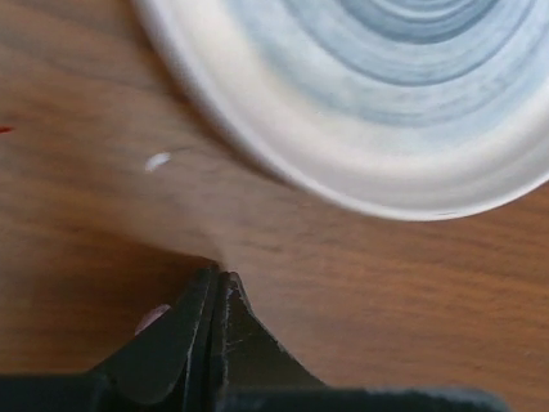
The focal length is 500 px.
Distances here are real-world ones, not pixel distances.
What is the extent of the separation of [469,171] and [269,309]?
0.08m

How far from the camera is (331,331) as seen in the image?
17.3 cm

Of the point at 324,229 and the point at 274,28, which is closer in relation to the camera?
the point at 274,28

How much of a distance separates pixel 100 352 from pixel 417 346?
114 millimetres

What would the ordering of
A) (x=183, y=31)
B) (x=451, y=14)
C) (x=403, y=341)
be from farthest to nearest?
(x=403, y=341), (x=451, y=14), (x=183, y=31)

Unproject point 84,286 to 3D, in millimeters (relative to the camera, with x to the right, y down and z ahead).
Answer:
(-53, 22, 137)

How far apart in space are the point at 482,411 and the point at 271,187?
0.12 m

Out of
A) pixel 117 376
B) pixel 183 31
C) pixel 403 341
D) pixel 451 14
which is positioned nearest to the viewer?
pixel 117 376

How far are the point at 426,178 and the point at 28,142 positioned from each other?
117 mm

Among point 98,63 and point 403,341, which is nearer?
point 98,63

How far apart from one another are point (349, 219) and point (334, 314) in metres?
0.03

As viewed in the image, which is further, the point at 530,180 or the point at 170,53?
the point at 530,180

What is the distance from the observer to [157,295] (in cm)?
14.6

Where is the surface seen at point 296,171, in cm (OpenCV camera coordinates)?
(0.6, -0.9, 13.6)

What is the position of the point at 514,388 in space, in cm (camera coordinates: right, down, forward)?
(10.1, 7.7, 21.6)

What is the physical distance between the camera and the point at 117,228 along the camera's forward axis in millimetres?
138

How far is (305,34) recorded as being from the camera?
0.451 feet

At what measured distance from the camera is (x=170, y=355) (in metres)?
0.08

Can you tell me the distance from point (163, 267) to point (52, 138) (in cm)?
4.7

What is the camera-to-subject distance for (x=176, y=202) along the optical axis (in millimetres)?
143

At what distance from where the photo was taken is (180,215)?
0.14 meters

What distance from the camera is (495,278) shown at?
199mm

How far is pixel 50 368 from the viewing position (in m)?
0.14
